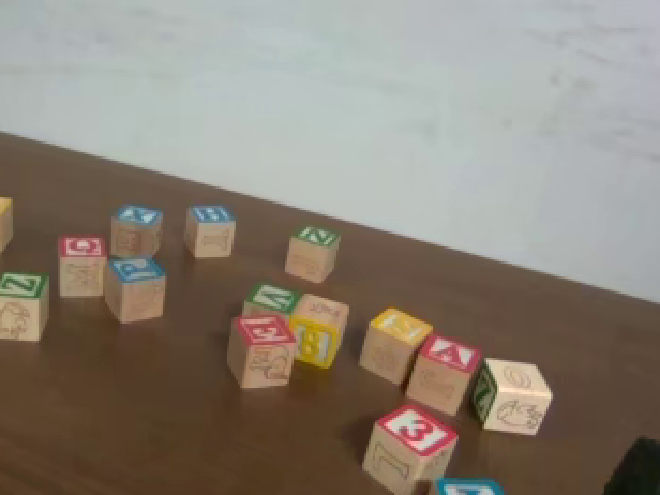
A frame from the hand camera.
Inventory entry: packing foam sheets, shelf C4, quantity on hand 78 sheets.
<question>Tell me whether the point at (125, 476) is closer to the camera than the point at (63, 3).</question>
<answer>Yes</answer>
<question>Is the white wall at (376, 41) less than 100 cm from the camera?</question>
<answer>Yes</answer>
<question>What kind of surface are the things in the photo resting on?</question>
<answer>A dark brown, wood-like surface.</answer>
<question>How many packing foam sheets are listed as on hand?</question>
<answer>The entry lists 78 sheets on hand.</answer>
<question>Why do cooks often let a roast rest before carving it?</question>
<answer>Resting lets the juices settle back into the meat so that less runs out when it is cut.</answer>
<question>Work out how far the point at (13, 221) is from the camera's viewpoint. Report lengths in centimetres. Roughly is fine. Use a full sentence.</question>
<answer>As far as I can tell, the point at (13, 221) is 52 cm from the camera.</answer>
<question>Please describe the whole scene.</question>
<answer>Wooden alphabet blocks with red, blue, green and yellow faces are scattered over a dark brown surface. Some sit close together while others stand apart. A pale, slightly marked wall or backdrop fills the area behind them.</answer>
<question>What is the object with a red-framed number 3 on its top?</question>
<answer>It is a wooden toy block.</answer>
